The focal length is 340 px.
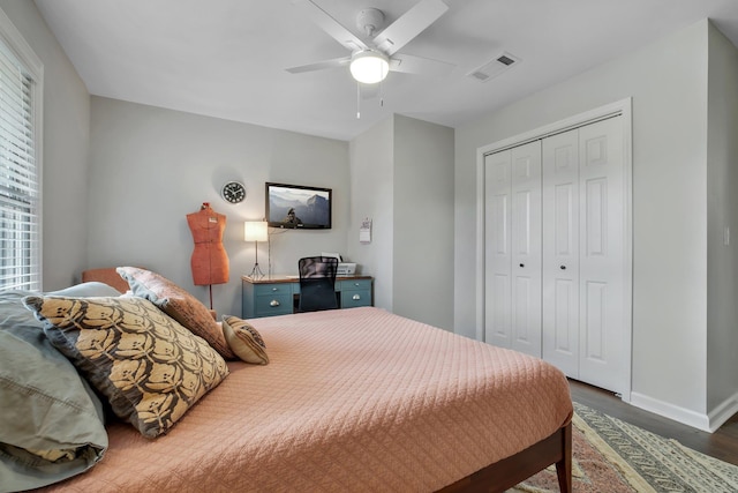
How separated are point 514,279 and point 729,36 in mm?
2264

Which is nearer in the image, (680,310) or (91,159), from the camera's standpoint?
(680,310)

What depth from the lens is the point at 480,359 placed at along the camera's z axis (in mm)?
1485

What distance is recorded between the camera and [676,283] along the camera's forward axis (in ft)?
7.34

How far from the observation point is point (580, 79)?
110 inches

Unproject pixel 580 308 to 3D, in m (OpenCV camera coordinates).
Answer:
(1.75, 0.52, 2.80)

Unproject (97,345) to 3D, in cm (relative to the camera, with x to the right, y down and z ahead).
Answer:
(-72, 26, 90)

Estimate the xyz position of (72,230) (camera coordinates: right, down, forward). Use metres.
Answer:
(-2.42, -0.13, 2.76)

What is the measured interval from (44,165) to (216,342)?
1875 mm

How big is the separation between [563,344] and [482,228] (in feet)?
4.46

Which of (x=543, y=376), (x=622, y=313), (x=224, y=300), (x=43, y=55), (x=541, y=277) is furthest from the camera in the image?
(x=224, y=300)

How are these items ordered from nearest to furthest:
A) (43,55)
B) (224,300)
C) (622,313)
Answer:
(43,55) < (622,313) < (224,300)

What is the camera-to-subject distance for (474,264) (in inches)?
149

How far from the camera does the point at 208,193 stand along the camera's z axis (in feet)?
12.0

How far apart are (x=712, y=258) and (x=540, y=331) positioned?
134 centimetres

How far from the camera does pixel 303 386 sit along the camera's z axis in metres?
1.23

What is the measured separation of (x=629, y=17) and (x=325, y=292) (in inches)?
123

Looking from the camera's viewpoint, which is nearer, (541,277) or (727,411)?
(727,411)

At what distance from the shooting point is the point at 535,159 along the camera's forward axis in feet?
10.4

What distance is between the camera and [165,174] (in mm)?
3482

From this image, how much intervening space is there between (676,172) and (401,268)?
2302 mm

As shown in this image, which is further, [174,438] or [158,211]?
[158,211]

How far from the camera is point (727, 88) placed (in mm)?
2285
